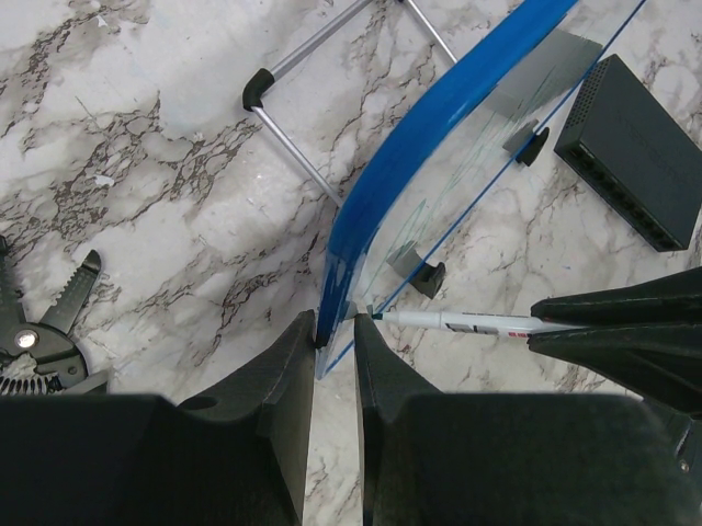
[request] Can you tell how far point column 371, row 207 is from the camera? Tell me briefly.
[reply] Depth: 0.089 metres.
[request] how far is point column 301, row 363 from point column 271, row 433 in real life
Tell me briefly.
[reply] Around 0.038 metres.
[request] how far away is point column 371, row 207 from point column 113, row 288
Tell me briefly.
[reply] 0.182 metres or so.
